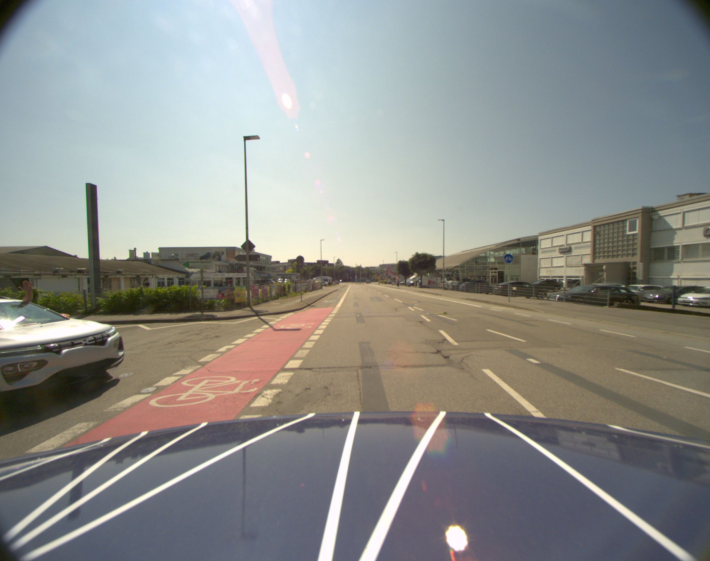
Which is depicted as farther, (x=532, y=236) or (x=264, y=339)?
(x=532, y=236)

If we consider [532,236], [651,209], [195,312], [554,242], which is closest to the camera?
[195,312]

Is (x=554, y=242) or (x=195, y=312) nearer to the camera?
(x=195, y=312)

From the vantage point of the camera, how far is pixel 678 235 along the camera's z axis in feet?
76.4

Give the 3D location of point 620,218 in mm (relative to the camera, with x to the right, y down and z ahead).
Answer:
(28896, -6748, 27507)

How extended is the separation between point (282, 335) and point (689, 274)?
1395 inches

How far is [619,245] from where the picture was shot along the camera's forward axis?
27580mm

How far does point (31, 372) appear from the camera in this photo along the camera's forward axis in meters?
3.08

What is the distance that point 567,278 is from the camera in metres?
35.6

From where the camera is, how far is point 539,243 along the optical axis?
40600 millimetres

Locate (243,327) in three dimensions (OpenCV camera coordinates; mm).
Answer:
(-4095, 1729, 9339)

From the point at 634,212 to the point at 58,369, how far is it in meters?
40.8

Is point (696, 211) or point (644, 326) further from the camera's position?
point (696, 211)

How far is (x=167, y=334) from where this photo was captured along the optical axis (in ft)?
28.0

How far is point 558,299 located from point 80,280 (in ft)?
128

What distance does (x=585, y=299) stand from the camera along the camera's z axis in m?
13.2

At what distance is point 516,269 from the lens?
49222mm

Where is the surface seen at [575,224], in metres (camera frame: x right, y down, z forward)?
(29.78, -7.54, 34.13)

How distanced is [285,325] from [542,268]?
44980 millimetres

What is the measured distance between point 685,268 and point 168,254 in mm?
89580

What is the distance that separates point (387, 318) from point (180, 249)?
73.1m

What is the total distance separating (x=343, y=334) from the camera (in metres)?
7.51

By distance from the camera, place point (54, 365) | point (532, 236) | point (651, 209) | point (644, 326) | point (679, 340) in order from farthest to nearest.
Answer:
point (532, 236)
point (651, 209)
point (644, 326)
point (679, 340)
point (54, 365)
